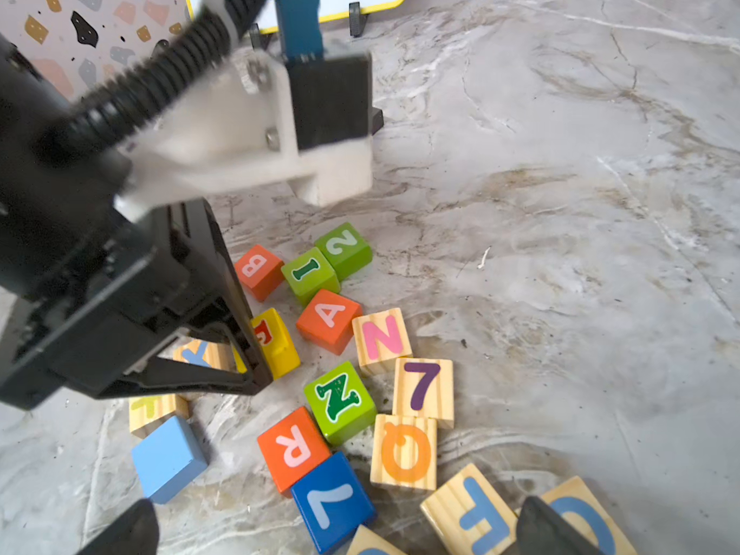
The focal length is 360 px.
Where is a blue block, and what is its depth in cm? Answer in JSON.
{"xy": [333, 502], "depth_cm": 16.3}
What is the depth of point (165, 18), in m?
0.65
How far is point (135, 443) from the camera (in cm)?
21.9
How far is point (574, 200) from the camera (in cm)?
24.5
